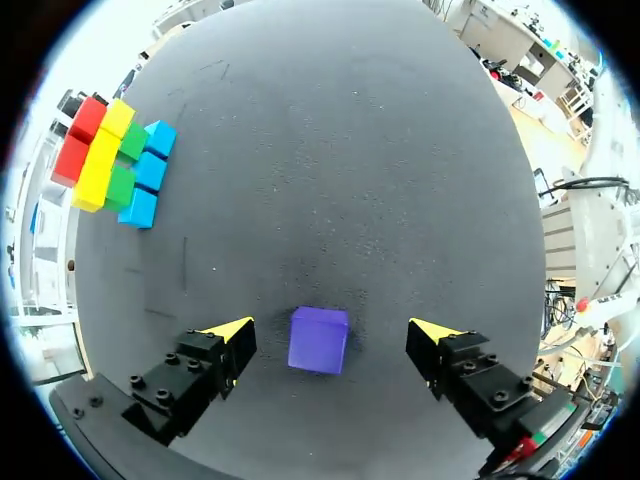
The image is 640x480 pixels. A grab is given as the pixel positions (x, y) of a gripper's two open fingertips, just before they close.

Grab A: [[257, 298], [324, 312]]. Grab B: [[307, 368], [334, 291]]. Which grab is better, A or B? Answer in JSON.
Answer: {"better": "B", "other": "finger_hits_object"}

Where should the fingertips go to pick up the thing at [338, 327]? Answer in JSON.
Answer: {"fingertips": [[279, 327], [363, 337]]}

